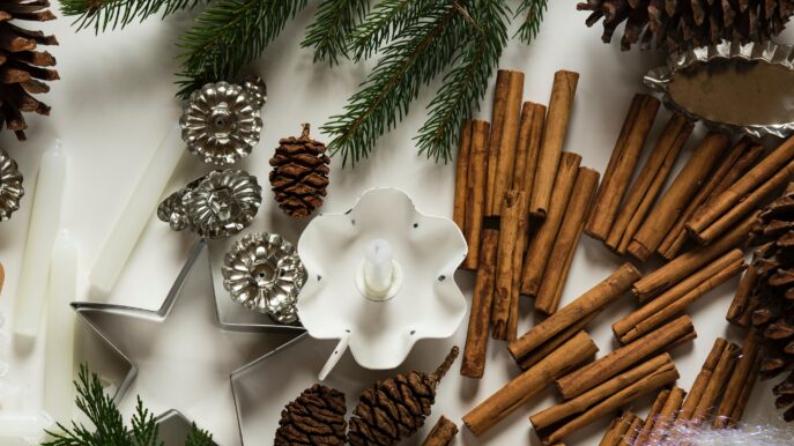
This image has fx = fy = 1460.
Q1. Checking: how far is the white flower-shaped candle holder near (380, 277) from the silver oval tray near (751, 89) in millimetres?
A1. 196 mm

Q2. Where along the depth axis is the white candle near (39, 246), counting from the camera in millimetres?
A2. 693 mm

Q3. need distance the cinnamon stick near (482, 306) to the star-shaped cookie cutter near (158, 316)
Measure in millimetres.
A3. 152 mm

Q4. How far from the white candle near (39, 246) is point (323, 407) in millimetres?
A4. 155 mm

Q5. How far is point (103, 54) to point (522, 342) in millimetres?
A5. 243 mm

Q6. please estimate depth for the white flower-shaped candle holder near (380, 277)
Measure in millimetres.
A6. 662 mm

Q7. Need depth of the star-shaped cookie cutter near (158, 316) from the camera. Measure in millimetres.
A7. 679 mm

